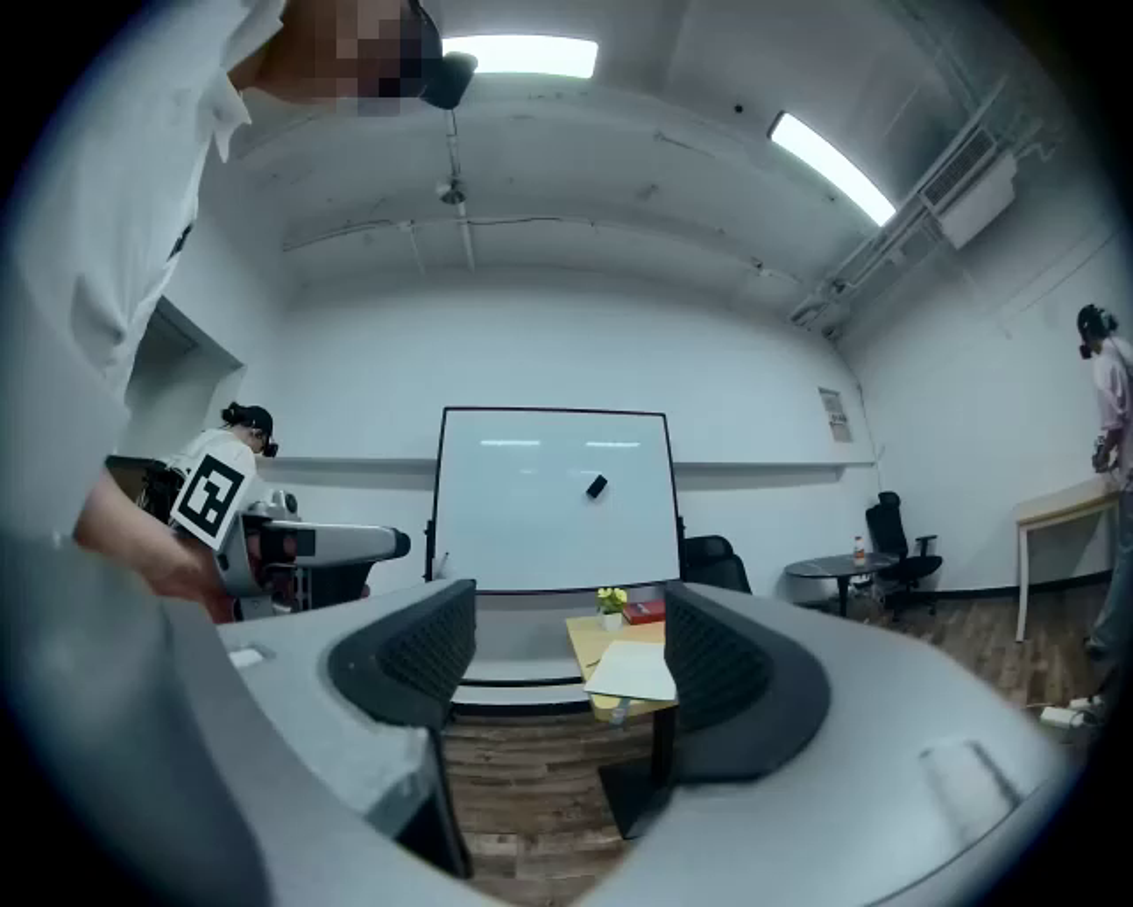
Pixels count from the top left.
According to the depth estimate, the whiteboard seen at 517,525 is 1.22 meters from the camera.
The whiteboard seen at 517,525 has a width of 1.21 meters.
